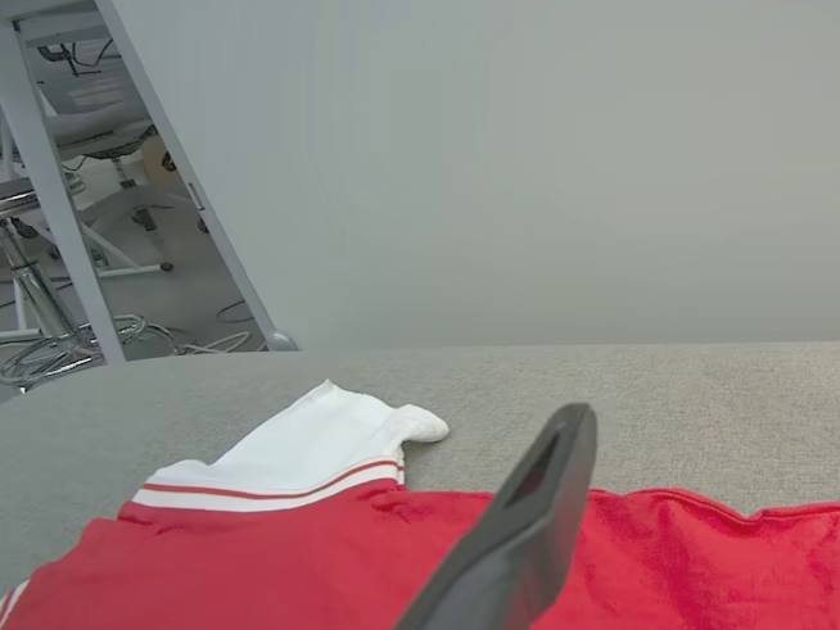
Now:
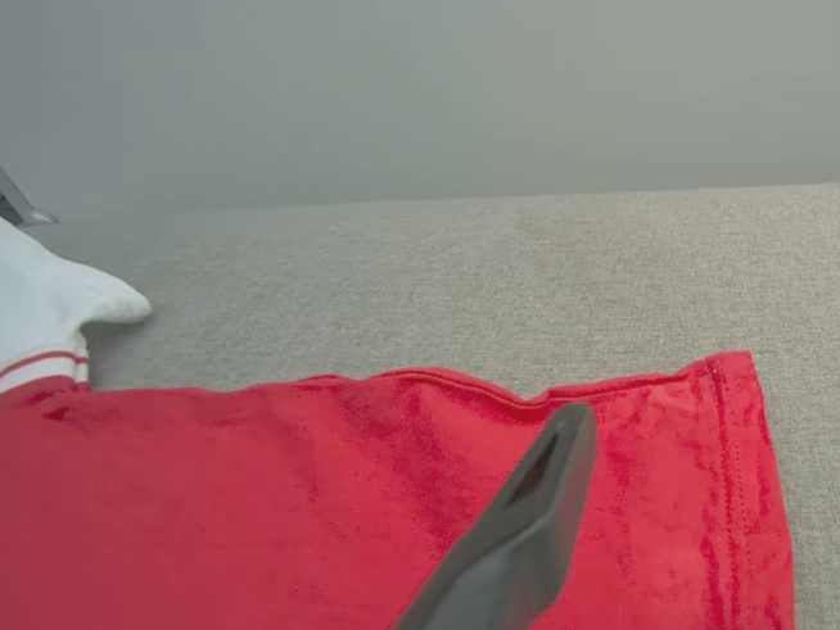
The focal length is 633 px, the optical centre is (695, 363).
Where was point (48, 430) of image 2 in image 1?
[378, 518]
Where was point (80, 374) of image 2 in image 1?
[400, 477]
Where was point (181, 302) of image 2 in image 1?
[456, 424]
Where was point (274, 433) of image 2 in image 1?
hidden
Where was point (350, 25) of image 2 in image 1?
[554, 200]
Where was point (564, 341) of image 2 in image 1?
[760, 471]
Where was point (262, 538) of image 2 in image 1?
[555, 611]
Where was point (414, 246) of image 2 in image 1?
[625, 386]
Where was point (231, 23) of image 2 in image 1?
[462, 197]
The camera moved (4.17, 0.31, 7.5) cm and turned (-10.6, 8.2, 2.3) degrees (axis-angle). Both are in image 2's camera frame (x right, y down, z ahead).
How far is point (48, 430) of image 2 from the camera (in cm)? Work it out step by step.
Same point in image 1: (378, 518)
Lens distortion: too large to triangulate
Estimated depth ~ 23.2 cm
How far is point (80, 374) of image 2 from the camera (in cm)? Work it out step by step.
Same point in image 1: (400, 477)
Lens distortion: too large to triangulate
Estimated depth ~ 24.7 cm
